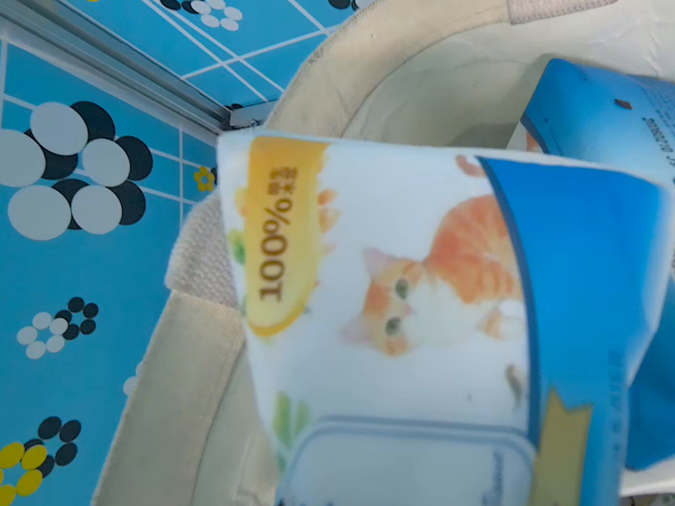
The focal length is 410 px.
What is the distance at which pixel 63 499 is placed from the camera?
0.452 metres

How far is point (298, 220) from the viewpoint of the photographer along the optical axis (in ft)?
0.241

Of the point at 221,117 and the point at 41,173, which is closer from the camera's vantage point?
the point at 41,173

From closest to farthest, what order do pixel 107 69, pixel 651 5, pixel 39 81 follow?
pixel 651 5, pixel 39 81, pixel 107 69

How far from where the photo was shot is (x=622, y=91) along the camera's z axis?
0.125 metres

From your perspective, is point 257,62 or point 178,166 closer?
point 257,62

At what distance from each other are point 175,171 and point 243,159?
0.514 m

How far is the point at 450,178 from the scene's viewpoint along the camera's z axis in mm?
71

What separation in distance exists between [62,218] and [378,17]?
42.1 cm

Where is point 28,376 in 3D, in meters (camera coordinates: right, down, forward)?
(-0.258, 0.099, 0.435)

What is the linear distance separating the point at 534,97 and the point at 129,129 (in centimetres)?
48.1

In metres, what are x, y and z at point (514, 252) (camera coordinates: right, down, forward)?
(0.031, 0.000, 0.065)

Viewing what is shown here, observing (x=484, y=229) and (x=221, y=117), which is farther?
(x=221, y=117)

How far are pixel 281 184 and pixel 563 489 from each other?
66mm

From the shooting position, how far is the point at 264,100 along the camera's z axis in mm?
567

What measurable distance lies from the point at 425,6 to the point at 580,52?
0.193ft

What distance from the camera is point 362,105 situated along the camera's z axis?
15.2cm

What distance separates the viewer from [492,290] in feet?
0.214

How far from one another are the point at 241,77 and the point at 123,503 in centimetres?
47.8

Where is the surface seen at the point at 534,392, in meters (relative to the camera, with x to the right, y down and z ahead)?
(0.032, 0.021, 0.062)

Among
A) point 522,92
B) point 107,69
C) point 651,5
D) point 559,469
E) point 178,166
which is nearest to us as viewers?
point 559,469

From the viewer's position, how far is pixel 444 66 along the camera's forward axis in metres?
0.145

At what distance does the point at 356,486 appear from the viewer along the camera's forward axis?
6.5 cm
